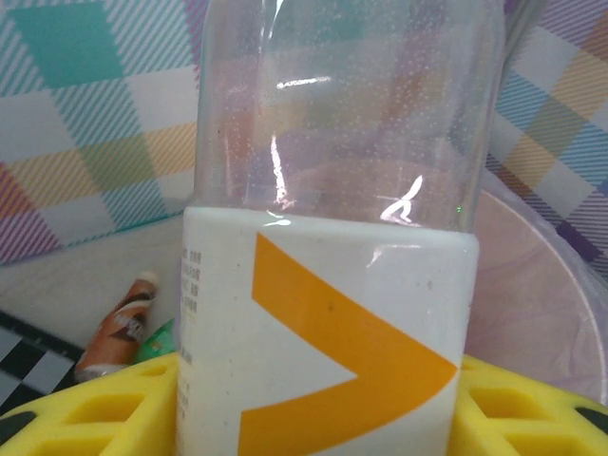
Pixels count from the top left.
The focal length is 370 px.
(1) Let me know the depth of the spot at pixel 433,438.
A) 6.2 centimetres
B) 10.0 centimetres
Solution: A)
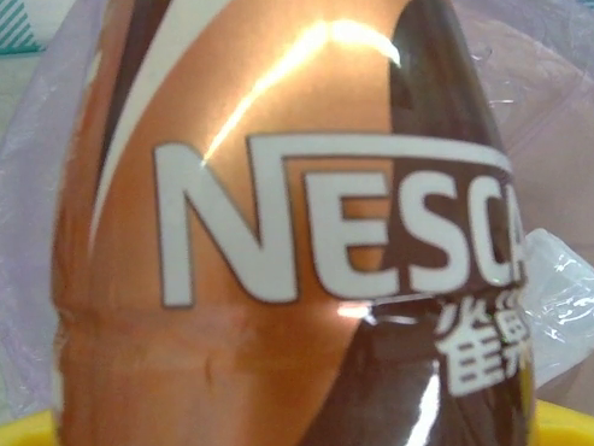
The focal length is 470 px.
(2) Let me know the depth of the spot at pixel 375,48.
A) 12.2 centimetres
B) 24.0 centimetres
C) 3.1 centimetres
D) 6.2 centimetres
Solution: D)
